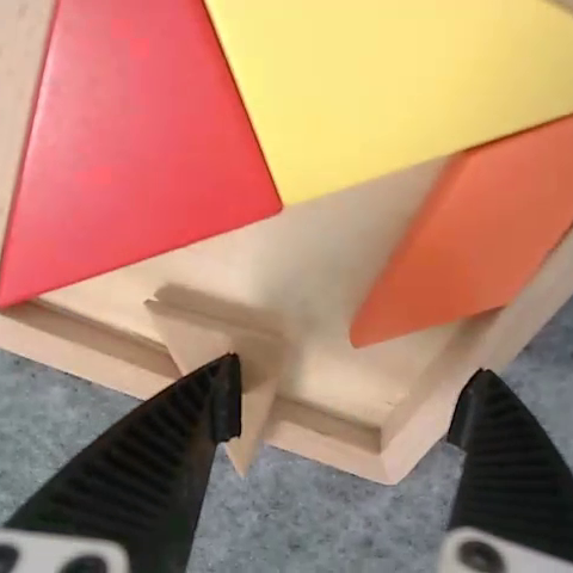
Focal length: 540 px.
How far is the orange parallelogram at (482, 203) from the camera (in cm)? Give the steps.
Real span ≈ 2.8 cm
Edges: (443, 173), (546, 254)
Span in pixels = √((546 - 443)² + (254 - 173)²) = 131 px
Depth = focal length × real span / span in pixels = 540 × 2.8 / 131 = 11.5 cm
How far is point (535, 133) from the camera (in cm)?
10.0
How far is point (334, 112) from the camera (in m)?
0.099
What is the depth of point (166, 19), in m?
0.093
